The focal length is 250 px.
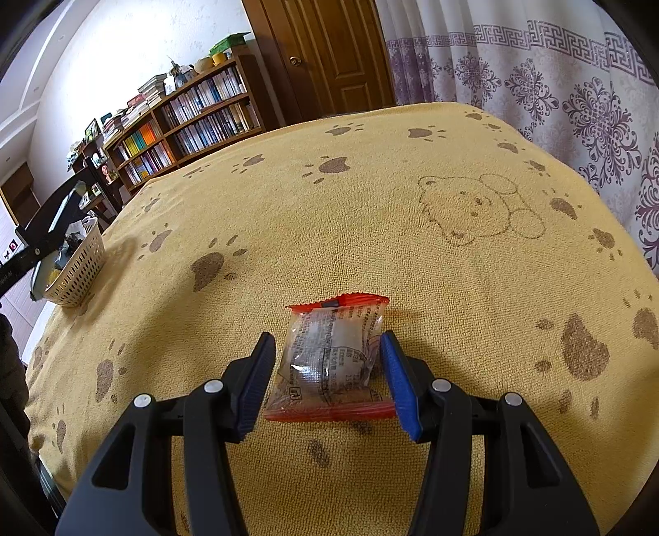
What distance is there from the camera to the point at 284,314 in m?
0.156

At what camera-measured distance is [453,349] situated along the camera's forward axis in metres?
0.114

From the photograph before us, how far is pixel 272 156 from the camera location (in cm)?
35.7

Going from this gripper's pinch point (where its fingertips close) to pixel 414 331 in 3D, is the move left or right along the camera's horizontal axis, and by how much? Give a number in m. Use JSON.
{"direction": "right", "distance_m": 0.045}

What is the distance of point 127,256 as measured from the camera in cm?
28.4

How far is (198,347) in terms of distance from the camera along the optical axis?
154 mm

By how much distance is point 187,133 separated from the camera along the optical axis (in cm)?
145.8

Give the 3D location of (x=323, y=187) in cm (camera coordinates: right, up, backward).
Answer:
(-0.5, 8.7, -24.9)

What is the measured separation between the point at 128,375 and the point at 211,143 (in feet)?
6.027

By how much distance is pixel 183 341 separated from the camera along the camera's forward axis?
161 mm

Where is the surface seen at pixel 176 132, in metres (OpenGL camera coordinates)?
(-1.150, 1.055, -1.447)

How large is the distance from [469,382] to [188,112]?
2000mm

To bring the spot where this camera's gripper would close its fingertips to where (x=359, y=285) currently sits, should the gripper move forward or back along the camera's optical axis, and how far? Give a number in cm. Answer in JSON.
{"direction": "forward", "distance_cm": 2.7}

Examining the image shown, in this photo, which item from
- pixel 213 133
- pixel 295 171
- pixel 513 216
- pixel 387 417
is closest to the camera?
pixel 387 417

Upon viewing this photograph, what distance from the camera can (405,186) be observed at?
0.710 ft

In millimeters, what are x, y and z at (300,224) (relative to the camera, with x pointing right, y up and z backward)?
(-24, 42, -216)

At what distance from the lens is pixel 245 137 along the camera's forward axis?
1.530 meters

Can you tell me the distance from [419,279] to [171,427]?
14.6cm

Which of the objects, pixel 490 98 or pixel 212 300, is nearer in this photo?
pixel 212 300

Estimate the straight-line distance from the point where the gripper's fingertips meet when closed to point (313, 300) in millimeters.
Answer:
36

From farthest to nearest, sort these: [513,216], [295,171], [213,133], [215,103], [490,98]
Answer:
[213,133] → [215,103] → [490,98] → [295,171] → [513,216]

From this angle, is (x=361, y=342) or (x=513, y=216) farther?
(x=513, y=216)

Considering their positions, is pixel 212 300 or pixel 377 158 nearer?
pixel 212 300

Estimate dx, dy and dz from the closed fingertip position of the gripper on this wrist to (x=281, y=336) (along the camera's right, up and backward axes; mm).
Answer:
(-29, -2, -16)

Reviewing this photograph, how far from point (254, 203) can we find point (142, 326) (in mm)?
175

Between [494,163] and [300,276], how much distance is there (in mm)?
238
